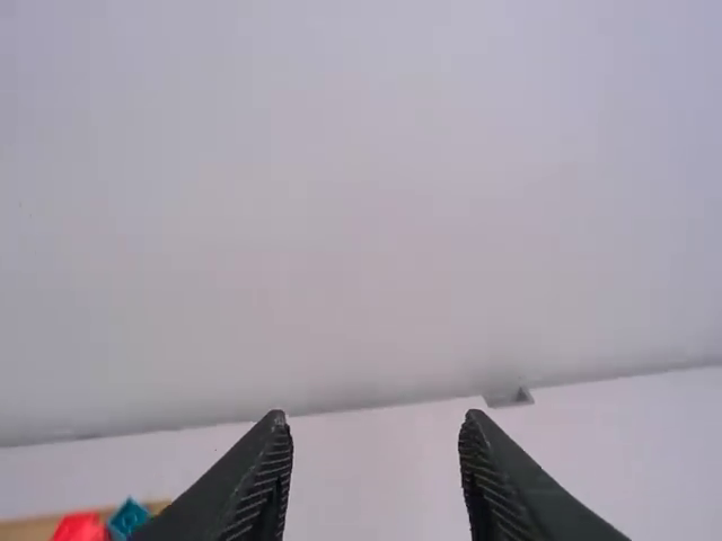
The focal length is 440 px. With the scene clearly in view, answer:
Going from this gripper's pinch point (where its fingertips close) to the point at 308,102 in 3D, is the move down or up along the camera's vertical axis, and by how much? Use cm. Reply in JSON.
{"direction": "up", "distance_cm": 22.3}

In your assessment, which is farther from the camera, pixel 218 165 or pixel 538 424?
pixel 538 424

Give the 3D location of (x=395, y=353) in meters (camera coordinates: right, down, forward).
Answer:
(0.034, 0.108, 0.606)

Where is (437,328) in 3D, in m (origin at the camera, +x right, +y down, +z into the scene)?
(0.090, 0.073, 0.601)

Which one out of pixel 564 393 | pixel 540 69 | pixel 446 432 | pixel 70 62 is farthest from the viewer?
pixel 564 393

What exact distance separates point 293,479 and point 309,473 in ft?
0.06

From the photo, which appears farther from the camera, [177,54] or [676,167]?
[676,167]

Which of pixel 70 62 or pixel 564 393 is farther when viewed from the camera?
pixel 564 393

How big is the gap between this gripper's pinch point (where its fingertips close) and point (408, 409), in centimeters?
52.7

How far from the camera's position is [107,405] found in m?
0.57

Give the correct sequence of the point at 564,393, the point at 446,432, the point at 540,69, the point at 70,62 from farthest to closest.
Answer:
the point at 564,393 > the point at 446,432 > the point at 540,69 > the point at 70,62

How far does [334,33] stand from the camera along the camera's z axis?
0.46 metres

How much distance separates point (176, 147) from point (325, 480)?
15.90 inches

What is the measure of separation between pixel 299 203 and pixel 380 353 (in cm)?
23.1

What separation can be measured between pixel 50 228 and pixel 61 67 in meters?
0.17

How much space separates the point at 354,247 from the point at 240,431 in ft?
0.93

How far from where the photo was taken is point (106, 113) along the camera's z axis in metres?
0.46

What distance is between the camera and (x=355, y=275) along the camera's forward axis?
55.7 centimetres

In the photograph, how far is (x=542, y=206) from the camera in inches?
21.96

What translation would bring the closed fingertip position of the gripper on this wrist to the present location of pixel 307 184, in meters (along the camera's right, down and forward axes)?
(-0.074, -0.139, 0.415)

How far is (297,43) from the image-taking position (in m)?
0.46

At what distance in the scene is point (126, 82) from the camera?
1.476ft

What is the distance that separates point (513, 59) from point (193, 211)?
1.319 feet

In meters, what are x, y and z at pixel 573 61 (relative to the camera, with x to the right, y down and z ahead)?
(0.233, -0.245, 0.501)

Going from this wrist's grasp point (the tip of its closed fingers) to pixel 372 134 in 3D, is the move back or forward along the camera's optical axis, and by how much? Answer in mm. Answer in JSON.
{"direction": "forward", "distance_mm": 404}

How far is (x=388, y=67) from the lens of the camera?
0.48 m

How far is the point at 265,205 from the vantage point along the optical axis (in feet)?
1.68
